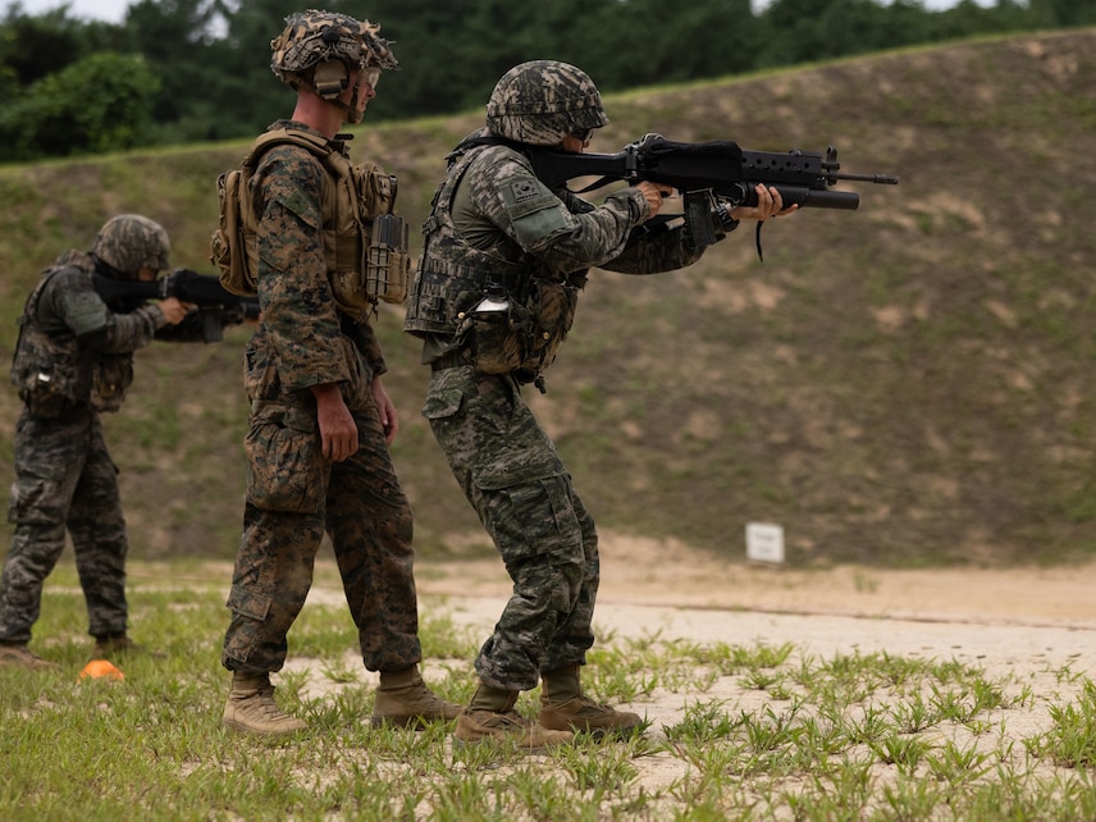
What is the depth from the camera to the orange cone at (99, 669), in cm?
694.5
